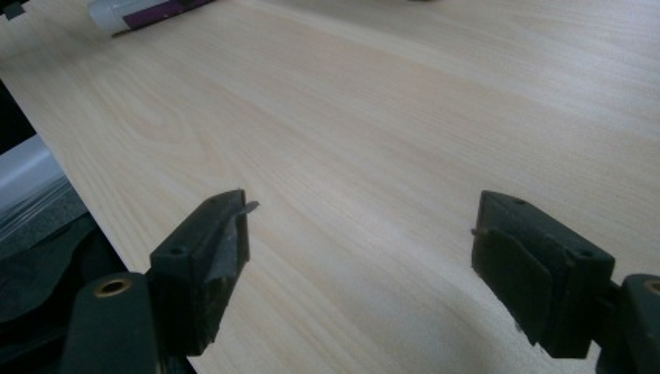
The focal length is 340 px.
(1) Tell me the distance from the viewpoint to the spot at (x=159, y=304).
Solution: 6.5 cm.
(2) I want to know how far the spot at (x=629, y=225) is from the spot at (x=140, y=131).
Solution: 26.0 cm.
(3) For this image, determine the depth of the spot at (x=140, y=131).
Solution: 22.0 cm.
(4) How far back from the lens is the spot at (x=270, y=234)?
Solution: 15.8 cm.
